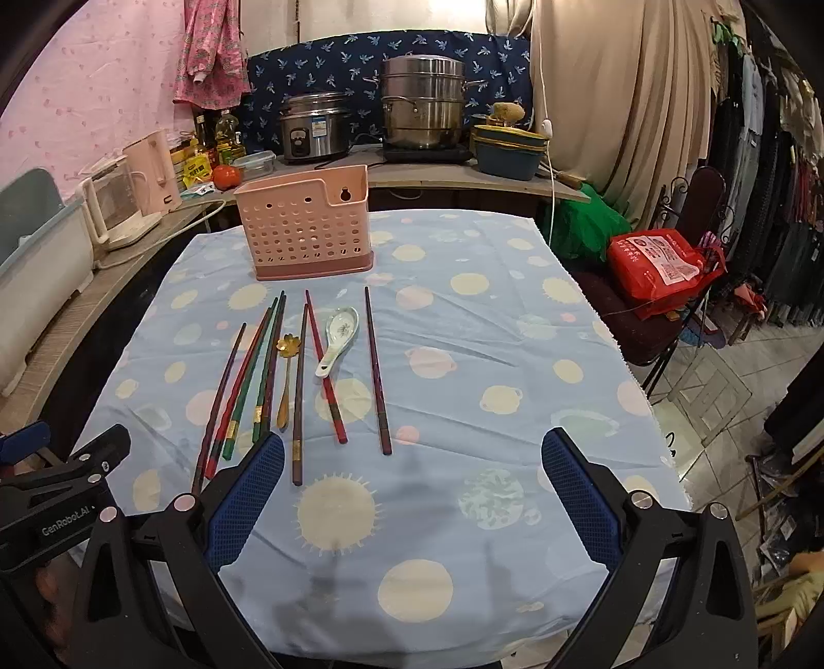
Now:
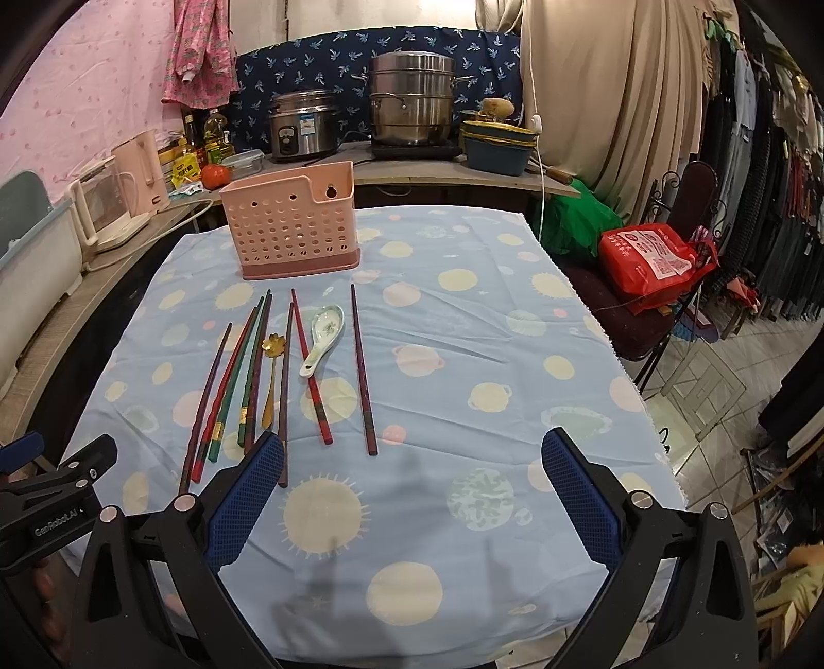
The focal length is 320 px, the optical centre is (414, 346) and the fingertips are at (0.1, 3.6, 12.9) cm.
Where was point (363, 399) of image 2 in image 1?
[377, 399]
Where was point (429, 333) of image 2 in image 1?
[442, 336]
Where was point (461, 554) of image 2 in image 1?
[467, 553]
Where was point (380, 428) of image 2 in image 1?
[394, 429]
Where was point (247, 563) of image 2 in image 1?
[261, 561]
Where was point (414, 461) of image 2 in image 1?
[427, 461]
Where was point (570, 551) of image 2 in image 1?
[574, 551]
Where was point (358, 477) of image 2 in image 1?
[371, 476]
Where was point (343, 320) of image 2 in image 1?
[357, 322]
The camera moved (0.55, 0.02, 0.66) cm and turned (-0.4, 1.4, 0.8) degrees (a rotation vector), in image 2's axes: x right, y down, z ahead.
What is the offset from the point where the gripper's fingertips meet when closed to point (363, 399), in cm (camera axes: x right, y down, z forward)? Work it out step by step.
In image 1: (377, 399)
Lens distortion: small
With the camera's turn undone = (377, 399) rotated by (0.4, -1.4, -0.8) degrees = (370, 397)
Shift in x = 370 - 363 = 7 px, too small to triangulate
Depth ≈ 28.2 cm
Right of the camera = (x - centre x) × depth / focal length = (363 - 414) × 28.2 / 320 = -4.5 cm
Down from the camera = (y - centre y) × depth / focal length = (399 - 346) × 28.2 / 320 = 4.7 cm
Offset = (right, down, depth) - fingertips = (-4.5, 4.7, 28.2) - (0.1, 3.6, 12.9) = (-4.6, 1.1, 15.3) cm
If I closed now, would that point be between the fingertips? no
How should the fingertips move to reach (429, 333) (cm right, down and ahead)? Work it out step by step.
In image 1: (442, 336)
Lens distortion: small
With the camera's turn undone = (442, 336) rotated by (0.4, -1.4, -0.8) degrees = (434, 333)
Shift in x = 434 - 429 = 5 px, too small to triangulate
Depth ≈ 34.6 cm
Right of the camera = (x - centre x) × depth / focal length = (429 - 414) × 34.6 / 320 = 1.6 cm
Down from the camera = (y - centre y) × depth / focal length = (333 - 346) × 34.6 / 320 = -1.4 cm
Offset = (right, down, depth) - fingertips = (1.6, -1.4, 34.6) - (0.1, 3.6, 12.9) = (1.5, -5.0, 21.7) cm
If I closed now, would that point be between the fingertips? no
